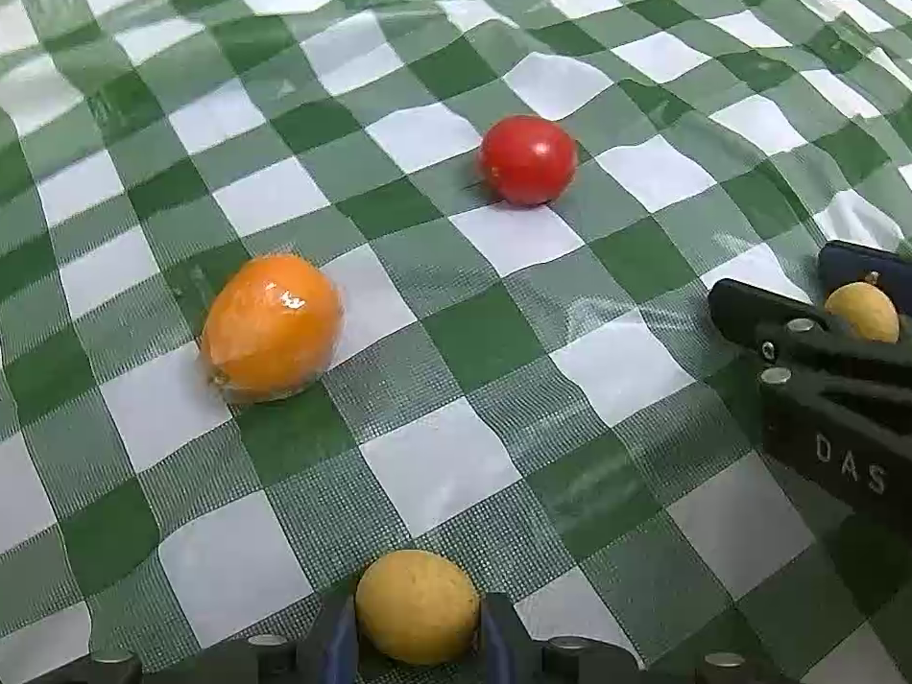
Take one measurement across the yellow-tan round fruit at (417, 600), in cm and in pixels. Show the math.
Real span ≈ 2.5 cm
Opposite edges: (410, 666), (424, 551)
Apparent span = sqrt((424 - 410)^2 + (666 - 551)^2) = 116 px
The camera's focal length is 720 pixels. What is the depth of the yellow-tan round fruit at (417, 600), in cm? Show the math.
Distance from the camera = focal length * real span / apparent span = 720 * 2.5 / 116 = 15.5 cm
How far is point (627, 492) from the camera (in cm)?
17.6
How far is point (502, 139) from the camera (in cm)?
20.9
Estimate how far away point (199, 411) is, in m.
0.193
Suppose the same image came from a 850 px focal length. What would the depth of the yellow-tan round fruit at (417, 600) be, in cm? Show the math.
Distance from the camera = focal length * real span / apparent span = 850 * 2.5 / 116 = 18.3 cm
